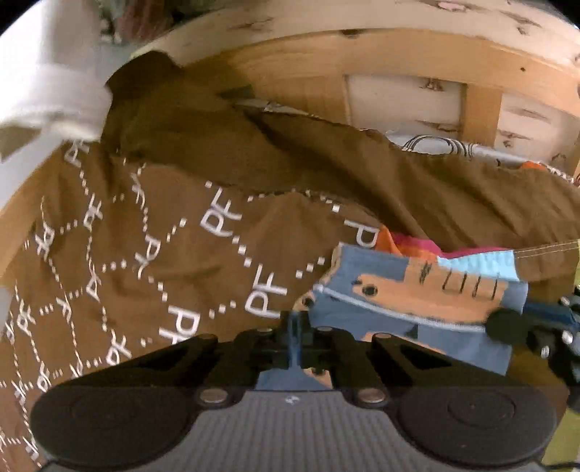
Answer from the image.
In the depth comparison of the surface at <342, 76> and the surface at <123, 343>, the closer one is the surface at <123, 343>.
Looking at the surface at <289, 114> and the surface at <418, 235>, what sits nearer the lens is the surface at <418, 235>.
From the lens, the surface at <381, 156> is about 8 inches away.
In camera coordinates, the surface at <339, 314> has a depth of 6 inches.
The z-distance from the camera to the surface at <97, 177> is 8 inches.
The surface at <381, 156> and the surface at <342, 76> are 6 inches apart.
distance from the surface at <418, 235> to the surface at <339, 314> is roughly 3 inches
